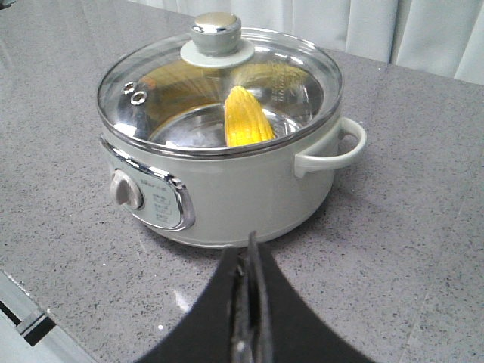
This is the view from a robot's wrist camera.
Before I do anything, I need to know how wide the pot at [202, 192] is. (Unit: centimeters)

About 24.6 cm.

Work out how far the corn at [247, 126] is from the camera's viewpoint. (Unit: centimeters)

About 38.6 cm.

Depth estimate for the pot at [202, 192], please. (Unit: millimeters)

About 307 mm.

